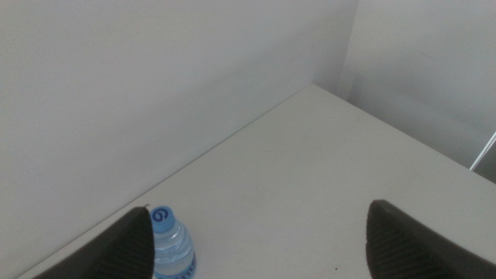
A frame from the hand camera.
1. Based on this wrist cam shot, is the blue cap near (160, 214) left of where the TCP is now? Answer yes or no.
yes
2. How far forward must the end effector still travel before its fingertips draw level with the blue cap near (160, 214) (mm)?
293
